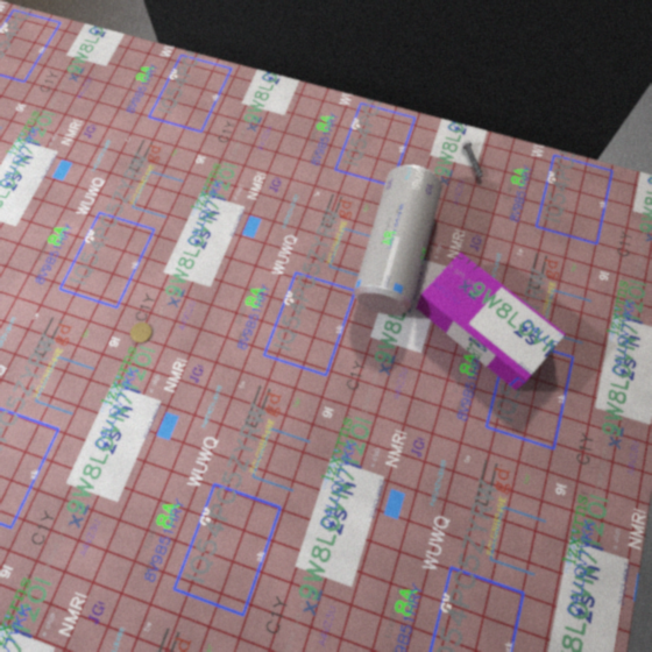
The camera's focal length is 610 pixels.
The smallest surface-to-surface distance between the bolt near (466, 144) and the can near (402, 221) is 53 mm.
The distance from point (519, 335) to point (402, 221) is 142 mm.
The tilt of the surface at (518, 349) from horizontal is 0 deg.
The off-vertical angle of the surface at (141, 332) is 90 deg.
